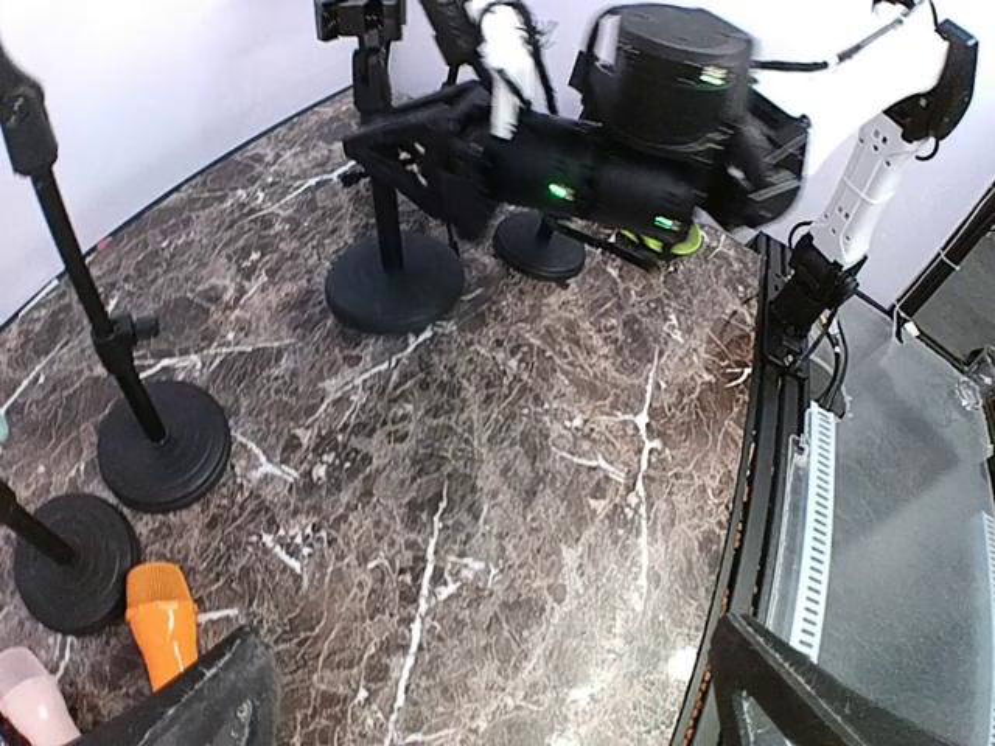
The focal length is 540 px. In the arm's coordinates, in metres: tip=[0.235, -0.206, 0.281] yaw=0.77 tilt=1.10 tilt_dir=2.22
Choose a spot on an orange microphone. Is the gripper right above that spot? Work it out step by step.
Orange microphone: pixel (160, 617)
Spot straight below the gripper: (405, 709)
Offset right in the picture ≈ -0.157 m
Offset up in the picture ≈ 0.032 m
Picture right, in the arm's axes = (cos(yaw), sin(yaw)) = (cos(0.77), sin(0.77)) = (0.718, 0.696)
Picture up, in the arm's axes = (-sin(yaw), cos(yaw)) = (-0.696, 0.718)
Move = offset right × picture right + offset up × picture up = -0.157 × (0.718, 0.696) + 0.032 × (-0.696, 0.718) = (-0.135, -0.086) m
New position = tip + move = (0.235, -0.206) + (-0.135, -0.086) = (0.100, -0.292) m
Distance to move = √((-0.135)² + (-0.086)²) = 0.160 m
Lined up (within 0.02 m)? 0.160 ≥ 0.02, so no
